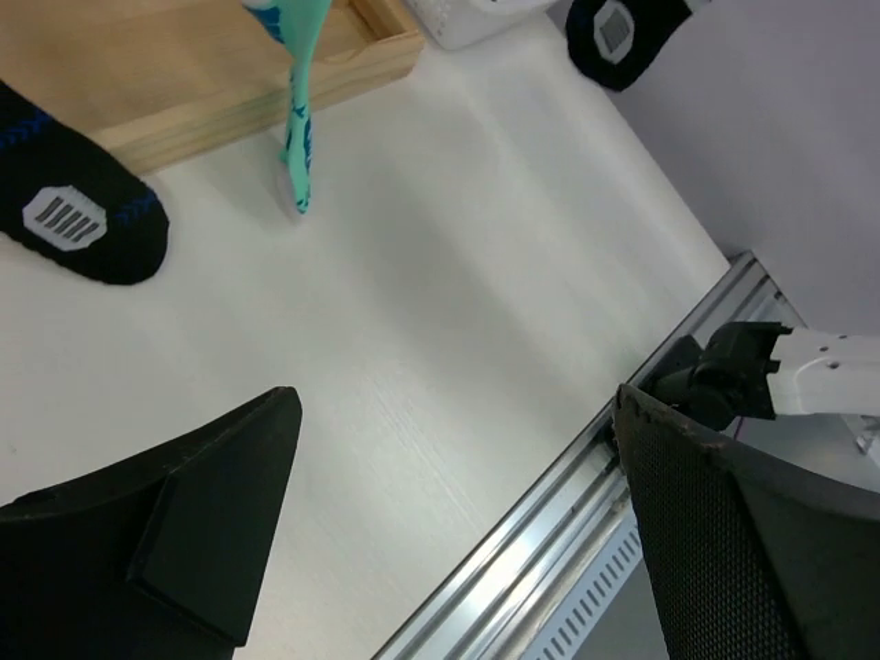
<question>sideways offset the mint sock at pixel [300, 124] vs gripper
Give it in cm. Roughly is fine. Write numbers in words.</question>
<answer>left by eleven centimetres</answer>
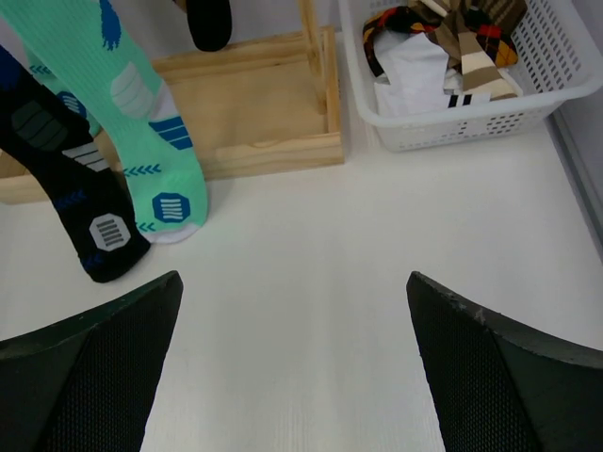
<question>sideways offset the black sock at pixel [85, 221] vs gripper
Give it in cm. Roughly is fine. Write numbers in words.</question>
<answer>left by twenty-eight centimetres</answer>
